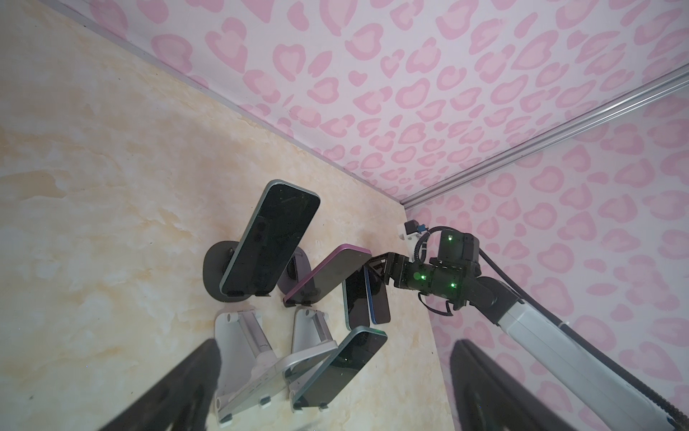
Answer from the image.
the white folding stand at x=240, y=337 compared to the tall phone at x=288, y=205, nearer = tall phone
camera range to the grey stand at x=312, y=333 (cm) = 40
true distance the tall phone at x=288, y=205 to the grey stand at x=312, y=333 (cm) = 24
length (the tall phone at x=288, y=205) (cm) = 15
